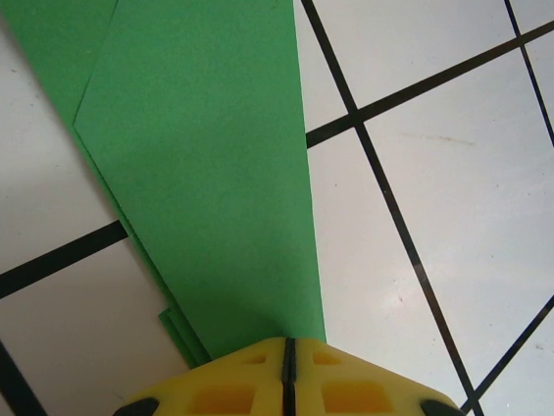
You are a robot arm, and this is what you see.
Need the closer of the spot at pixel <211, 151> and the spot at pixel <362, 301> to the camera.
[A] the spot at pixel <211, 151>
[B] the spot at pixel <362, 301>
A

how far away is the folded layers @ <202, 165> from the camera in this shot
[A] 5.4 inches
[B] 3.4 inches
B

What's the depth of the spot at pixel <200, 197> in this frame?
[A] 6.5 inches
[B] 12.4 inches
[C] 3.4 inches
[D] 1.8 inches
C

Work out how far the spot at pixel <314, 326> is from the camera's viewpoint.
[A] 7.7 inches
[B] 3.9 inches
B

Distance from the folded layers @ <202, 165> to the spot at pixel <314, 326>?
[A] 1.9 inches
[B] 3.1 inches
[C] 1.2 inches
A

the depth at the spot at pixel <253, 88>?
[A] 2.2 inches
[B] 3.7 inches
B

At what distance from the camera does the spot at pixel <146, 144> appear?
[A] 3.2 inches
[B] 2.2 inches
A

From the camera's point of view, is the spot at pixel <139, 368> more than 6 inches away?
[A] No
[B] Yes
A

